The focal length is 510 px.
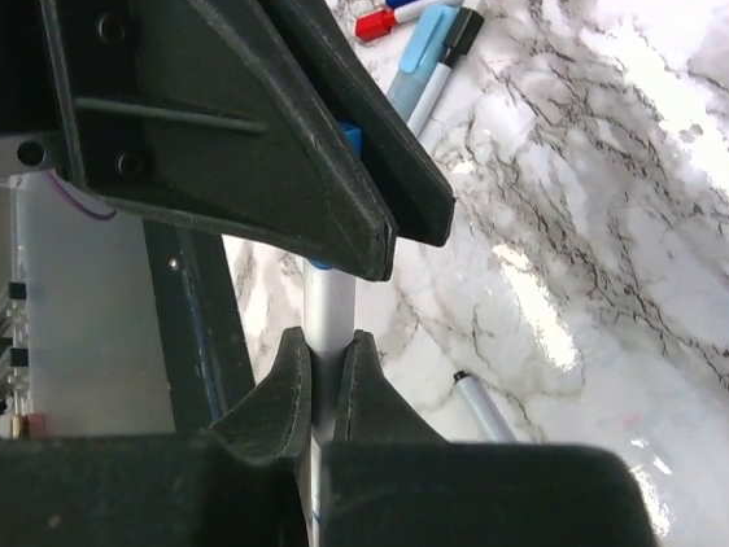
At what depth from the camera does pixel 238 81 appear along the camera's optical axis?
0.103m

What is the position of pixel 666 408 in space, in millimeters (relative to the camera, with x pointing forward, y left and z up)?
(218, -129, -58)

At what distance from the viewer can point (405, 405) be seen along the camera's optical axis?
0.300ft

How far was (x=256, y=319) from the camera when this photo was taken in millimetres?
412

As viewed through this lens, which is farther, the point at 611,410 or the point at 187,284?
the point at 187,284

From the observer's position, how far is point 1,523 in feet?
0.100

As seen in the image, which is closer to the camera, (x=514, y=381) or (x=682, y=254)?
(x=682, y=254)

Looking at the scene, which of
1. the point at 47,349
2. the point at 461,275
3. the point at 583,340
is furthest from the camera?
the point at 47,349

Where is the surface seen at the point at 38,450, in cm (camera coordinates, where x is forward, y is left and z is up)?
(3.3, 2.2, -1.2)

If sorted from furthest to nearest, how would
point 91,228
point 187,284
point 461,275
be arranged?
point 91,228
point 187,284
point 461,275

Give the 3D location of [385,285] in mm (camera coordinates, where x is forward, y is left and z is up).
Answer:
(327, -14, -8)

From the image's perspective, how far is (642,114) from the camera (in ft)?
0.782

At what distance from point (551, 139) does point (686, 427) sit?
5.88 inches

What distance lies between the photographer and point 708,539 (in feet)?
0.663

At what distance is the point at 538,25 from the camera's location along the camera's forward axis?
0.279 metres

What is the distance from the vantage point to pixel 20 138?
117mm

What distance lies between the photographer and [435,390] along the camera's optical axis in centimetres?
29.3

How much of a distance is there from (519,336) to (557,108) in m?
0.121

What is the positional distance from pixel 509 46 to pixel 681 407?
0.680 feet

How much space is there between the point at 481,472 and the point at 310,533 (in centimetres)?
4.6

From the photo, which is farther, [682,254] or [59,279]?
[59,279]

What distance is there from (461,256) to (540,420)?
98mm

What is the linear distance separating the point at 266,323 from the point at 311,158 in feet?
1.037
